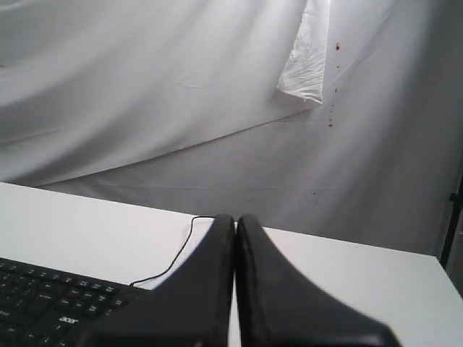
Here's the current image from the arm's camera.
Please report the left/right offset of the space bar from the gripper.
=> Left by 24.6 centimetres.
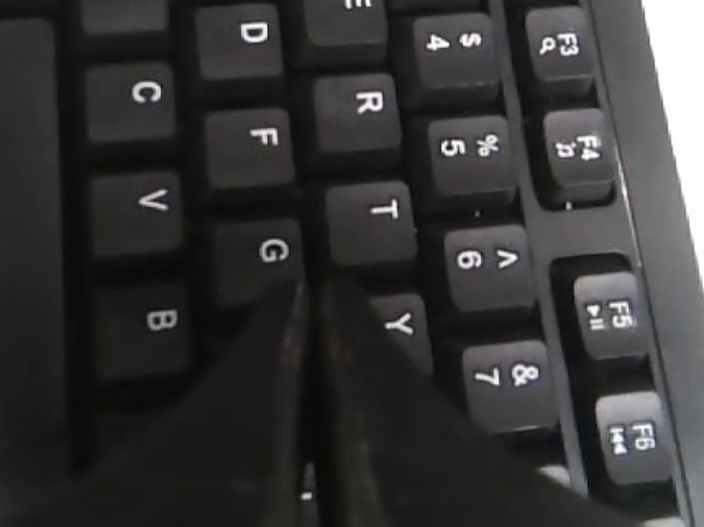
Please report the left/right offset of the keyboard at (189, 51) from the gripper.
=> Left by 2.1 centimetres.
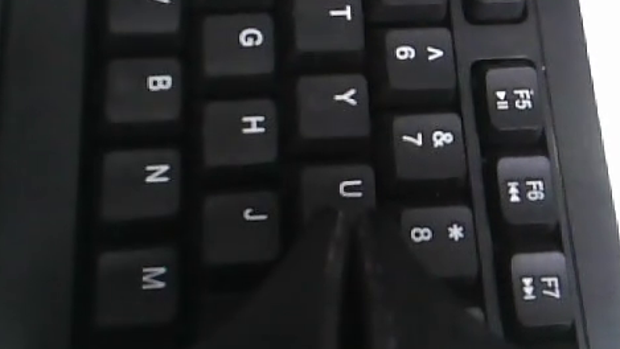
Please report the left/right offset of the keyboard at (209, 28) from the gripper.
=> Left by 2.9 centimetres.
